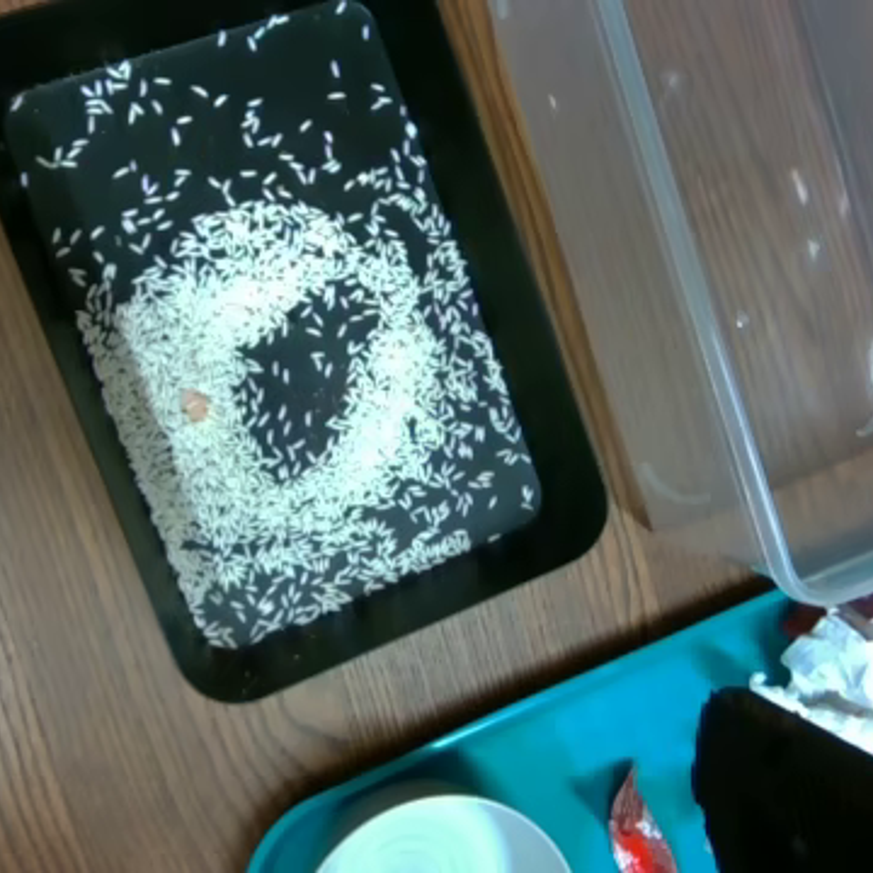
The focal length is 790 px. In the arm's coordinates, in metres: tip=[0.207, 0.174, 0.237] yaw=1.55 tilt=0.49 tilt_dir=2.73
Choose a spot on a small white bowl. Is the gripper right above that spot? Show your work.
Small white bowl: at (444, 835)
Where the gripper would land: (206, 516)
Error right in the image ≈ 0.107 m
Error up in the image ≈ -0.145 m
Image right, in the arm's axes = (cos(yaw), sin(yaw)) = (cos(1.55), sin(1.55)) = (0.021, 1.000)
Image up, in the arm's axes = (-sin(yaw), cos(yaw)) = (-1.000, 0.021)
Move = error right × image right + error up × image up = 0.107 × (0.021, 1.000) + (-0.145) × (-1.000, 0.021) = (0.147, 0.104) m
Target = tip + move = (0.207, 0.174) + (0.147, 0.104) = (0.354, 0.278) m
Distance to move = √(0.147² + 0.104²) = 0.180 m
Lined up (within 0.02 m)? 0.180 ≥ 0.02, so no
